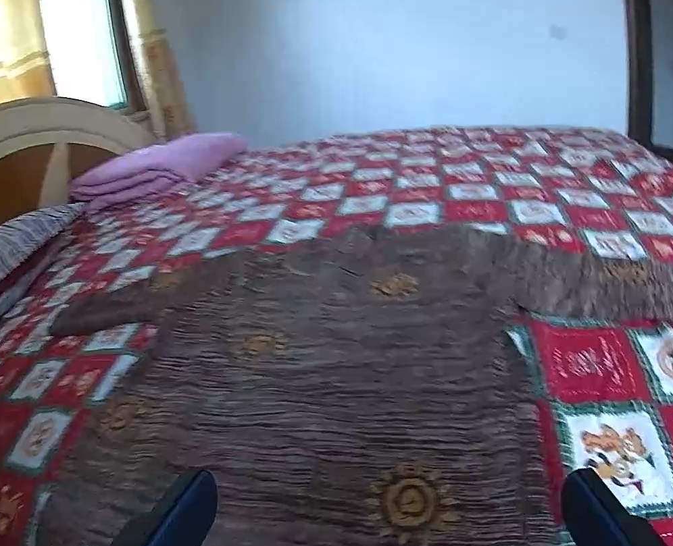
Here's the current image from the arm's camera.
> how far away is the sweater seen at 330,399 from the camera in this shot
31.3 centimetres
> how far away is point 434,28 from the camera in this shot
195.9 centimetres
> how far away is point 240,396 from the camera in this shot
33.9 centimetres
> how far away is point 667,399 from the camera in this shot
23.0 centimetres
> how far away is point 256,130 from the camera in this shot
241.8 centimetres
